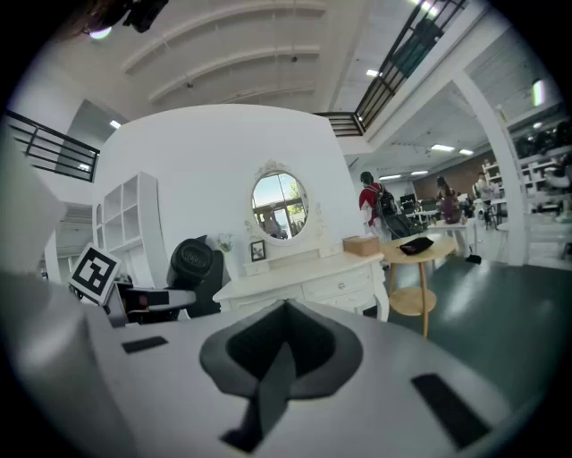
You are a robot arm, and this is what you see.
Question: Tell me the distance between the camera and the spot at pixel 170,155. [mm]
Answer: Around 1057 millimetres.

Question: Say which is nearer to the lens: the spot at pixel 355,122 or the spot at pixel 249,264.
Answer: The spot at pixel 249,264 is the nearer one.

Question: What's the camera's distance to the spot at pixel 284,242 in mm?
Answer: 1057 millimetres, roughly.

Question: When you look at this picture and think about how far things are from the camera, which would you say is nearer, the spot at pixel 180,234 or the spot at pixel 223,310?
Answer: The spot at pixel 223,310, I think.

Question: How far from the camera would you say the spot at pixel 273,155 is in mm?
Answer: Roughly 1078 millimetres from the viewpoint.

Question: If you measured straight from the spot at pixel 223,310 to the spot at pixel 355,122 with a ruler, what would you get in mm?
Answer: Straight line: 4602 millimetres.

